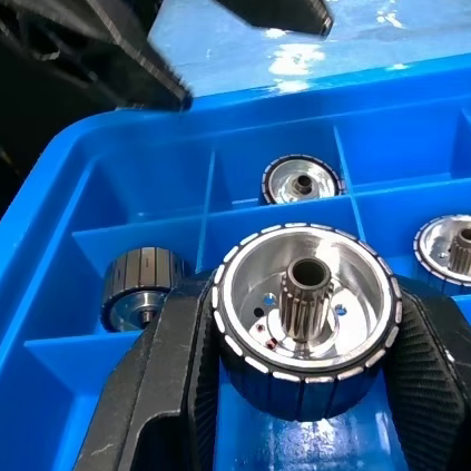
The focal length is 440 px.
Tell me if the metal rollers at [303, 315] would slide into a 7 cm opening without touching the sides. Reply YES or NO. YES
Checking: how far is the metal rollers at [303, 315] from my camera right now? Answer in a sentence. From the viewpoint of this photo, the metal rollers at [303, 315] is 8 cm away.
